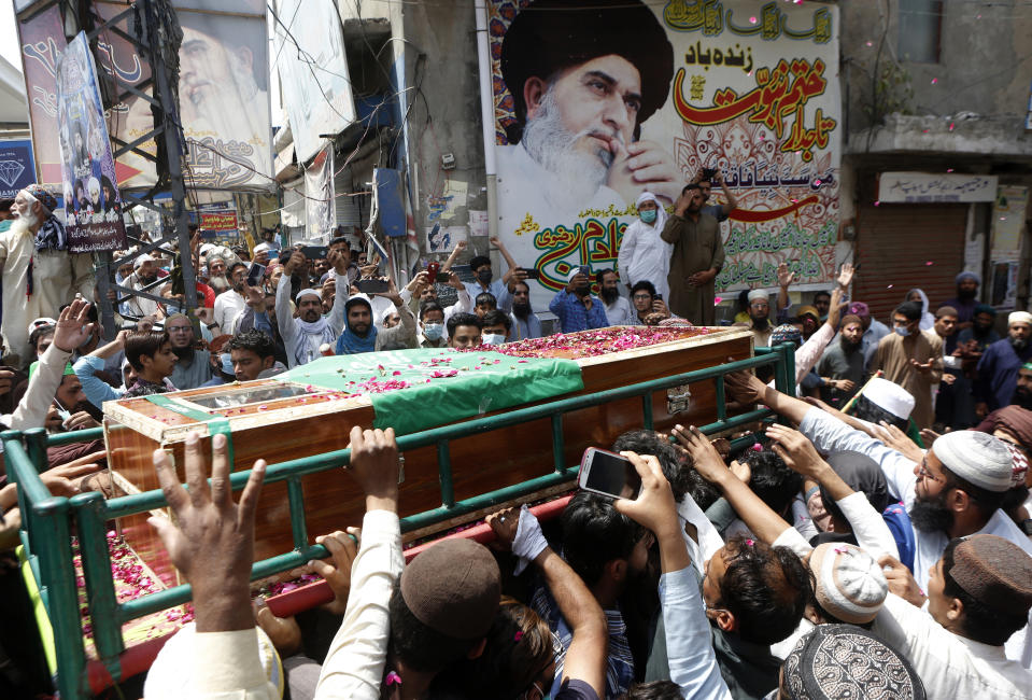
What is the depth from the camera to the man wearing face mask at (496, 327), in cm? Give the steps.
Opposite edges: (496, 309), (496, 345)
Real size across the view ≈ 28.9 cm
Size in pixels = 345 - 309 = 36 px
Focal length ≈ 640 px
Depth = focal length × real size / size in pixels = 640 × 28.9 / 36 = 513.8 cm
